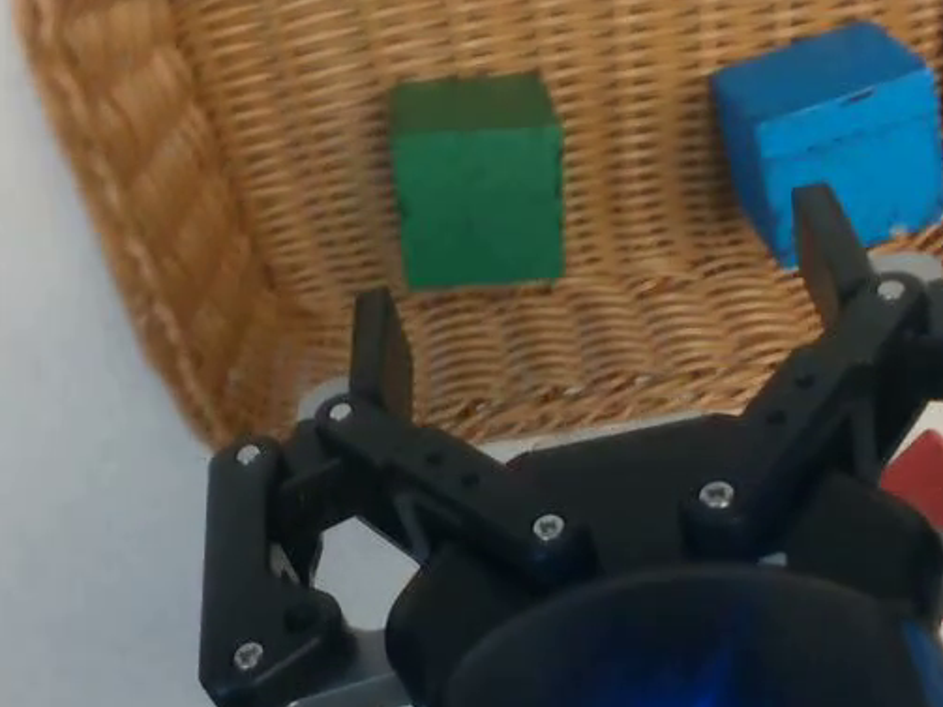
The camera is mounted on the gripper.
**If you ran np.flipud on the photo, which side would the woven wicker basket at pixel (x=216, y=79) appear on, left or right?
1: right 2: left**
2

**To push the blue block at pixel (x=837, y=107) off the farther of the photo's left and right edges, which side of it do I poke, left or right?
1: right 2: left**
1

**Which side of the green block at pixel (x=475, y=143) would I tap, right or left as seen in the image, to move it closer to the blue block at pixel (x=837, y=107)?
1: left 2: right**
1

